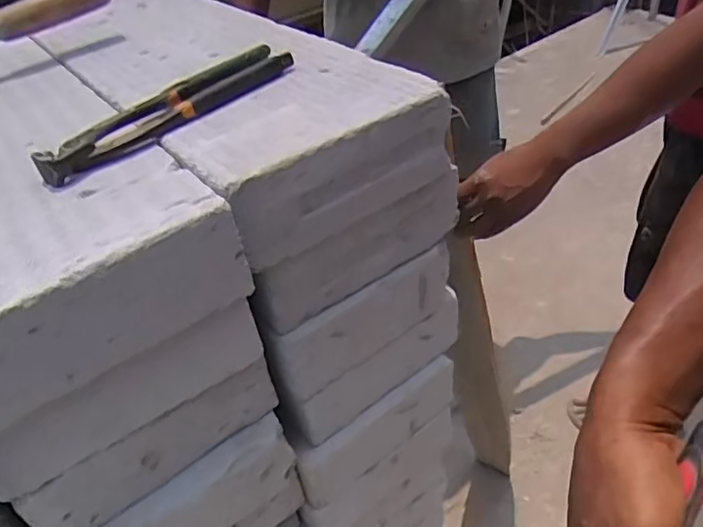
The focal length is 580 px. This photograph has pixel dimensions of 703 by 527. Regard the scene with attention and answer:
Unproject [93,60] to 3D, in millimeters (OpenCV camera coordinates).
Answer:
(-259, -203, 592)

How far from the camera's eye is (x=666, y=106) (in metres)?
0.631

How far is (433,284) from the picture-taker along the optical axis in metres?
0.557

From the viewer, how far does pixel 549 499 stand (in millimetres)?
1295

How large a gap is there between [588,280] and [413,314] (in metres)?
1.477

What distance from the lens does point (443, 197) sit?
50.3 centimetres

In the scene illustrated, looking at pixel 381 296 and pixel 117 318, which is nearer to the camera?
pixel 117 318

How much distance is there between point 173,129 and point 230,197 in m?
0.104

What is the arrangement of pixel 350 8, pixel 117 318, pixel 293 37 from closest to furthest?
1. pixel 117 318
2. pixel 293 37
3. pixel 350 8

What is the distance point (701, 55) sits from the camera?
610mm

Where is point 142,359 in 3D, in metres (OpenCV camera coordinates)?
(-0.135, 0.062, 0.374)

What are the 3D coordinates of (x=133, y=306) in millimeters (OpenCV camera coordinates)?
(-131, 26, 350)

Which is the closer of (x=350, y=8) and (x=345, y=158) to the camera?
(x=345, y=158)

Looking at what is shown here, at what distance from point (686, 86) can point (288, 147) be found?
472 millimetres

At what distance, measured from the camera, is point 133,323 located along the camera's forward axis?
355 mm

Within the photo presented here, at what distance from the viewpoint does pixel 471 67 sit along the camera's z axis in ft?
3.925

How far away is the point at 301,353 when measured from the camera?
1.546ft

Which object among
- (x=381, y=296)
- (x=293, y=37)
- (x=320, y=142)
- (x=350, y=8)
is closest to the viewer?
(x=320, y=142)

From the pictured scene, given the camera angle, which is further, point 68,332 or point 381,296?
point 381,296

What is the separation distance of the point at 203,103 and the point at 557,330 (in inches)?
60.85

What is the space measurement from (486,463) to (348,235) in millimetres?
1064

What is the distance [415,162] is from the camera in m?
0.454
